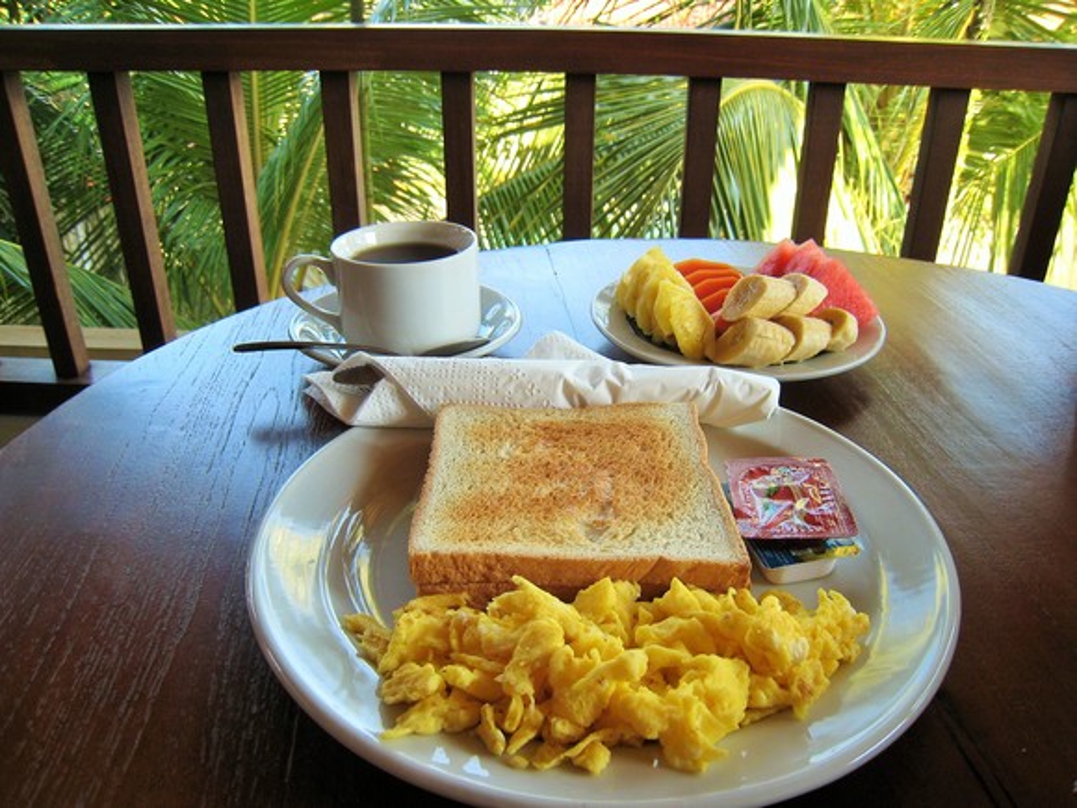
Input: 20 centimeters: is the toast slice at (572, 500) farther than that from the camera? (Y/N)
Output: Y
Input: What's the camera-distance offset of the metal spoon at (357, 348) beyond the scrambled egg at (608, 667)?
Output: 21.8 centimeters
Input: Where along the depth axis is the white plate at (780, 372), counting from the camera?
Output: 59.2 centimeters
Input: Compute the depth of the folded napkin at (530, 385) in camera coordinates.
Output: 55.8 centimeters
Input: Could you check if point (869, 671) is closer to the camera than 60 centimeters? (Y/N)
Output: Y
